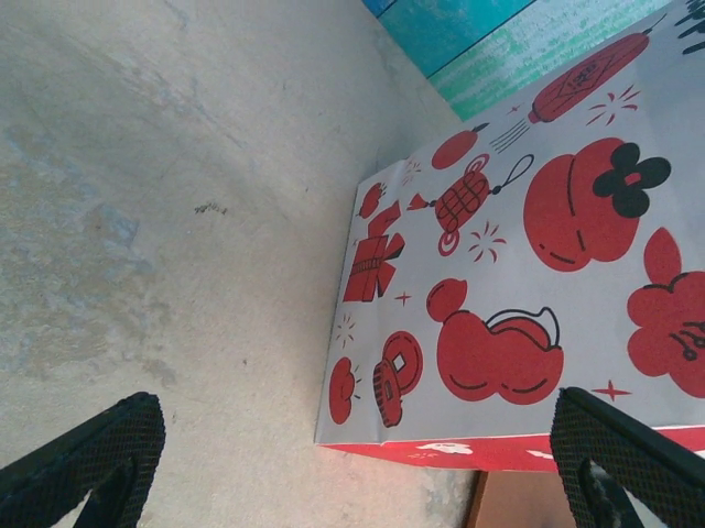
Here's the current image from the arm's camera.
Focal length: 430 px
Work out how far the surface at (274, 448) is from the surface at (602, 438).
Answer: 21.1 centimeters
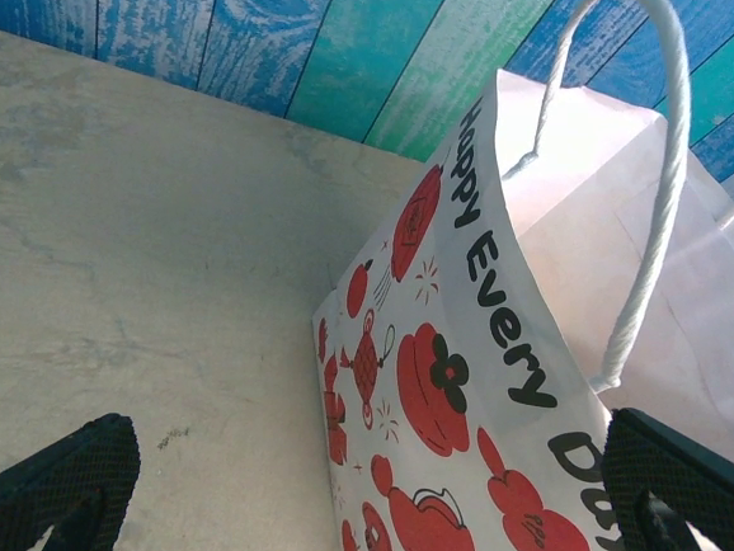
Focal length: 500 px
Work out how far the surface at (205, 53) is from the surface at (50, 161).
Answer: 18.1 centimeters
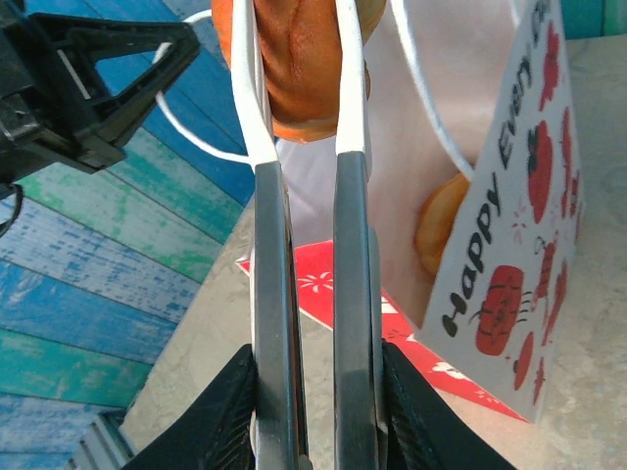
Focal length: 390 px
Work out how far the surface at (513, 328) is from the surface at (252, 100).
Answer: 18.4 centimeters
